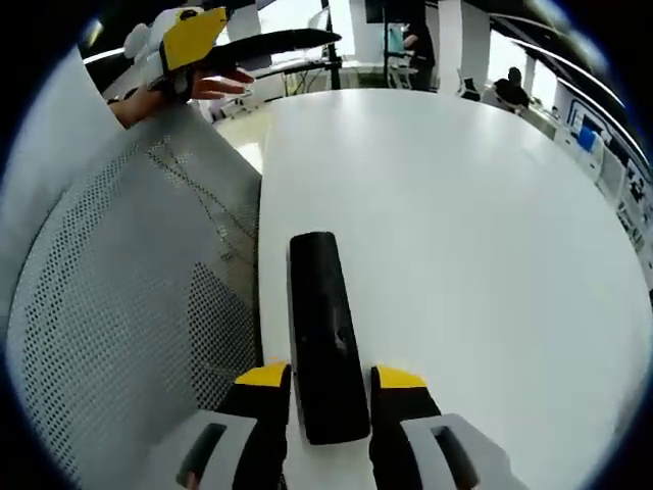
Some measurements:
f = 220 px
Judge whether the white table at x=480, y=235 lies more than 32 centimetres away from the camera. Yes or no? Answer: no
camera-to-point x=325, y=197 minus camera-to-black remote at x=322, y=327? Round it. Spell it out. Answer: ten centimetres
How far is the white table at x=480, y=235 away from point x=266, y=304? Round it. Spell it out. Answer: twenty-one centimetres
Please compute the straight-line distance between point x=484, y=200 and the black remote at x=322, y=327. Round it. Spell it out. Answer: twenty-four centimetres
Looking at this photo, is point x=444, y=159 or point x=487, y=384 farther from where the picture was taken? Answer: point x=444, y=159
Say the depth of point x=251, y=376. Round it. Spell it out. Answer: nine centimetres
